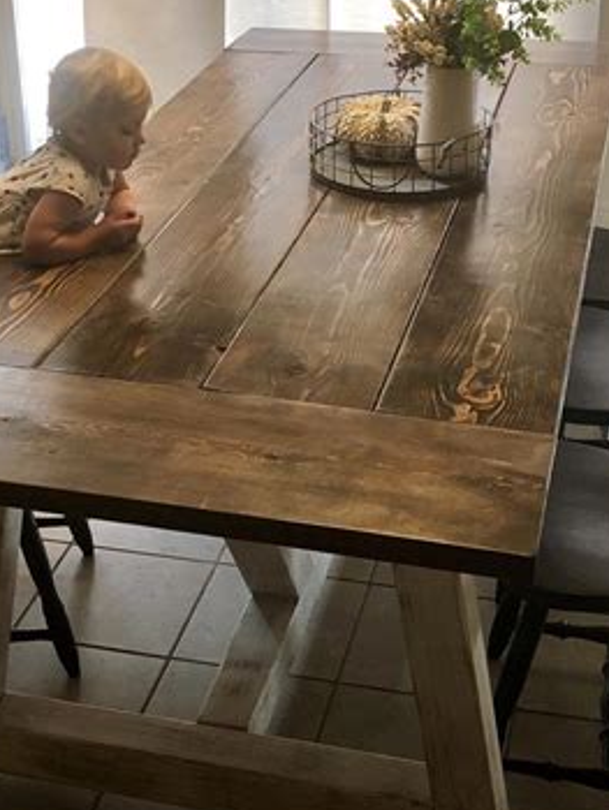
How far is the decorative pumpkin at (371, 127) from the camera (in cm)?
254.7
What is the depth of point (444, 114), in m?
2.465
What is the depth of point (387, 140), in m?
2.506
